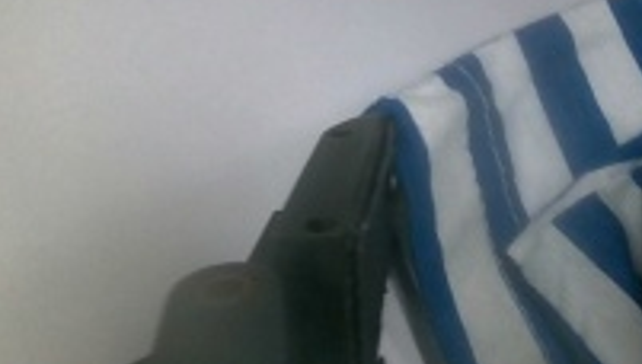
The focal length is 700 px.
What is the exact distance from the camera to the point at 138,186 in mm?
121

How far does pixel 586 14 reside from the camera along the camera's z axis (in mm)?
106

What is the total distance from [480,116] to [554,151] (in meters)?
0.012

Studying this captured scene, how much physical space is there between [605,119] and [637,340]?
0.113ft

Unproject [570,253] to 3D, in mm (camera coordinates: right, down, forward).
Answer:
(34, 10, 91)

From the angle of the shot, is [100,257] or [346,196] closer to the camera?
[346,196]

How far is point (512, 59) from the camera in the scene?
0.104 meters

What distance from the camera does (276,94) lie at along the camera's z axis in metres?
0.124

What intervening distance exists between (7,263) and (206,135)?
0.116ft

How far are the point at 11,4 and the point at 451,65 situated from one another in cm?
8.5

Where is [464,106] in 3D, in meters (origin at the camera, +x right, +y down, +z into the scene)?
(0.021, -0.011, 0.101)

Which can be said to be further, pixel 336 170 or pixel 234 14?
pixel 234 14

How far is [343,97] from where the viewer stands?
0.120 meters

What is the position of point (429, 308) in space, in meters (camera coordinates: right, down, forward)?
(0.015, 0.017, 0.093)

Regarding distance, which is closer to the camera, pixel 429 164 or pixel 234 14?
pixel 429 164

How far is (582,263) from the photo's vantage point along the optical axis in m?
0.090

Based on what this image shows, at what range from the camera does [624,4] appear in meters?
0.106

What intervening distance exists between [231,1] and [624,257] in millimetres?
84

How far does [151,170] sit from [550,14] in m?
0.071

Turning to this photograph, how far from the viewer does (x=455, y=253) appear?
0.310 ft

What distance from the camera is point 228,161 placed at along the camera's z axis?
0.121m
